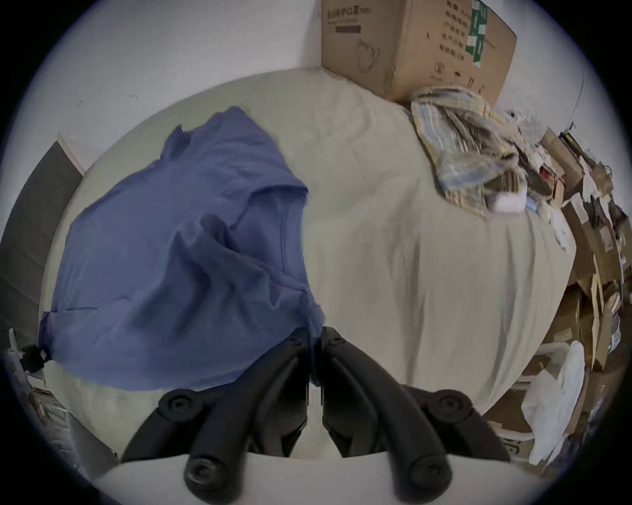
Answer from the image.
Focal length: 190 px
direct distance the spot at pixel (197, 359)–the spot at pixel (196, 115) (cm): 57.2
Euclidean distance the spot at pixel (479, 261) to the spot at pixel (284, 331) (cm): 21.1
distance between the spot at pixel (272, 396) and the spot at pixel (242, 122) (cm): 37.9
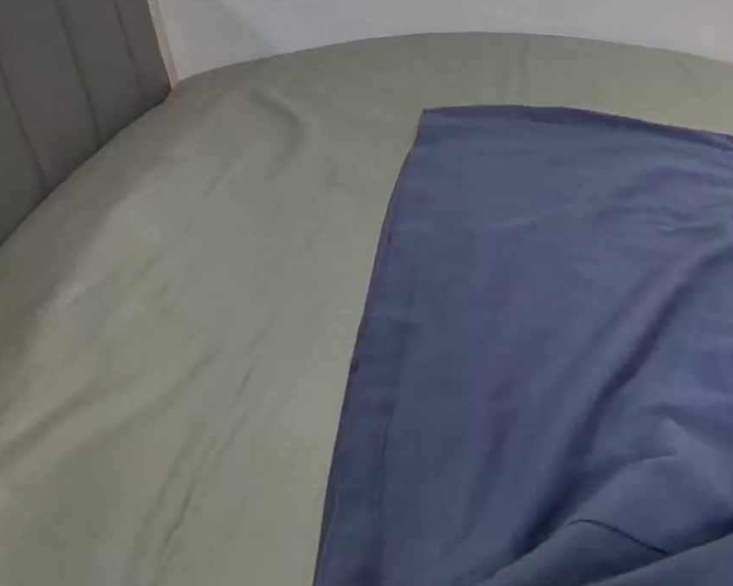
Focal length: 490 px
direct distance the spot at pixel (146, 236)–the spot at pixel (333, 541) (cm): 33.6
Euclidean distance the spot at pixel (606, 287) to the spot at pixel (580, 514) (cm): 14.7
distance between the spot at pixel (579, 45) and the spot at pixel (399, 56) (cm): 34.8
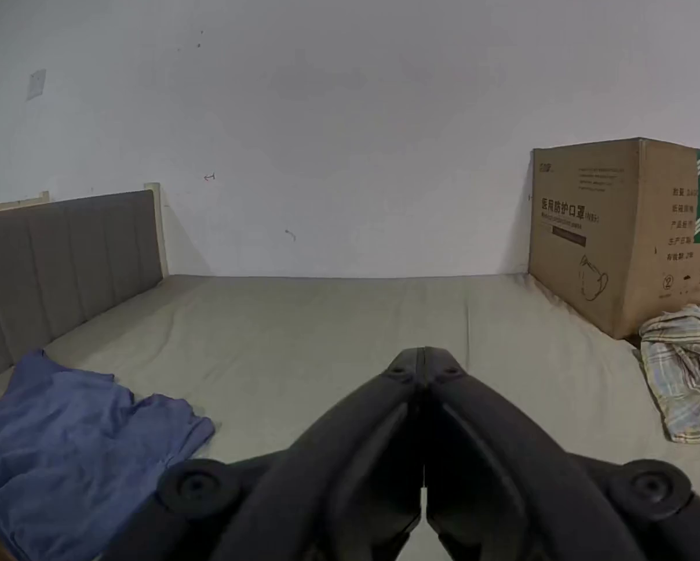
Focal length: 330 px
direct distance the spot at pixel (473, 362)–the spot at pixel (641, 251) (cm): 47.1
Euclidean distance the spot at pixel (536, 97) to the spot at pixel (428, 270) (cm): 80.5
distance between the spot at pixel (513, 68) and the spot at pixel (228, 410) (cm): 135.6
